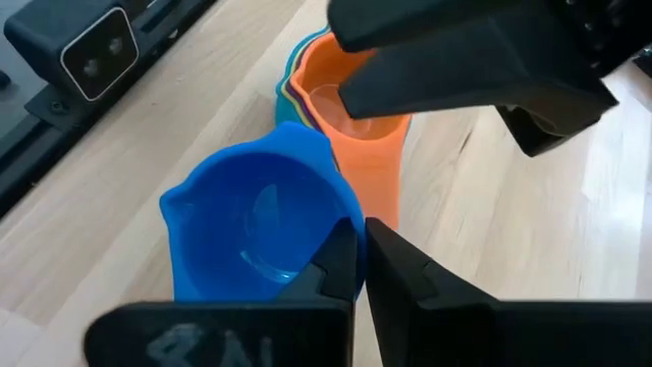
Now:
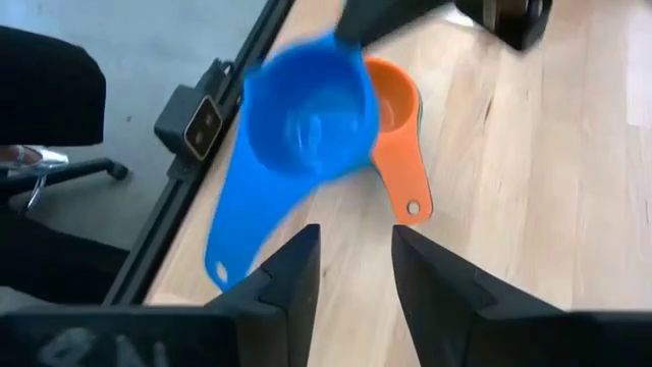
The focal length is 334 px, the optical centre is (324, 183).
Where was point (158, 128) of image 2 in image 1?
[12, 27]
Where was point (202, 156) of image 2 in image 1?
[91, 97]
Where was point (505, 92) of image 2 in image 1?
[485, 126]
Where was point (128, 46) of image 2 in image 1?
out of view
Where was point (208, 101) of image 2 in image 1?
[119, 16]
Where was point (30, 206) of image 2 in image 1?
out of view
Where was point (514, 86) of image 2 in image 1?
[495, 122]
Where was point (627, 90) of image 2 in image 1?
[585, 157]
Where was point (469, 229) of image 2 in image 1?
hidden
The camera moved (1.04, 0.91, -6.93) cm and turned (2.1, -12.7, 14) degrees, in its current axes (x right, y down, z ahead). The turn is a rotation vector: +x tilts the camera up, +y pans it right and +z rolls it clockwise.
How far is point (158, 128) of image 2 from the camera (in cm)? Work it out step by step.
Match in image 1: (12, 27)
Lens distortion: small
Corrected for the turn = (12, 27) rotated by (-2.1, 12.7, -14) degrees = (110, 123)
Parallax in x = 110 - 158 = -48 px
Pixels from centre = 110 - 324 = -214 px
Depth = (focal length * move right - pixels from centre * move ahead) / parallax = (334 * 1.04 - (-214) * (-6.93)) / (-48) = (347.36 - 1483.02) / (-48) = -1135.66 / (-48) = 23.7 cm
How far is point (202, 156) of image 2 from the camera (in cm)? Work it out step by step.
Match in image 1: (91, 97)
Lens distortion: small
Corrected for the turn = (91, 97) rotated by (-2.1, 12.7, -14) degrees = (178, 162)
Parallax in x = 178 - 202 = -24 px
Pixels from centre = 178 - 324 = -146 px
Depth = (focal length * move right - pixels from centre * move ahead) / parallax = (334 * 1.04 - (-146) * (-6.93)) / (-24) = (347.36 - 1011.78) / (-24) = -664.42 / (-24) = 27.7 cm
